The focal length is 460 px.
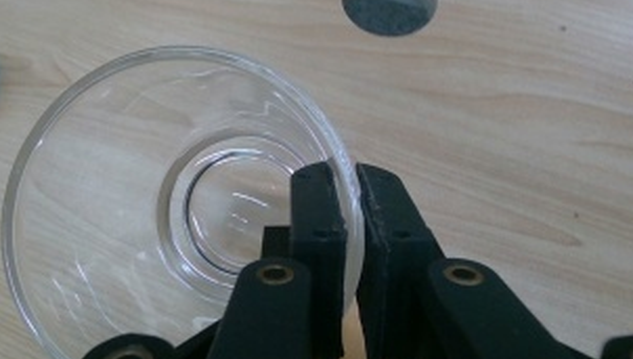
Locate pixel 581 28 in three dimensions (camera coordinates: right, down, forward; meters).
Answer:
(0.134, -0.077, 0.233)

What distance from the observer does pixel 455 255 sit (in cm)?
19.3

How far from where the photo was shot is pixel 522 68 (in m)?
0.225

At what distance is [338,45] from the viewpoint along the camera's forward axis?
229 mm

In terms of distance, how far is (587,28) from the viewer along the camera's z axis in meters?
0.233

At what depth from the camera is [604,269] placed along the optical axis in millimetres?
191

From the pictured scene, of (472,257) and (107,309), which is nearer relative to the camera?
(107,309)

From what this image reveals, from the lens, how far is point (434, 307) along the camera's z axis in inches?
2.75

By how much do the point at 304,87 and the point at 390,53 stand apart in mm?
47

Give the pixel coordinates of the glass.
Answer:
(172, 204)

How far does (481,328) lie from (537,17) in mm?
222

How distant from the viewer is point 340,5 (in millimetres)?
238

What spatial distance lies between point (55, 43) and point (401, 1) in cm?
18.3

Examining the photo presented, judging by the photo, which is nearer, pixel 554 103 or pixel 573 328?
pixel 573 328

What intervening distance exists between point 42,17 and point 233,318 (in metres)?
0.244

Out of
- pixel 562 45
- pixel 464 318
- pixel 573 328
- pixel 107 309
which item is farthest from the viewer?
pixel 562 45

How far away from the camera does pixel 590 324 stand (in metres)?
0.184

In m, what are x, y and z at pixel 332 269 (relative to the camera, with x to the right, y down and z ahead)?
(0.003, 0.016, 0.080)
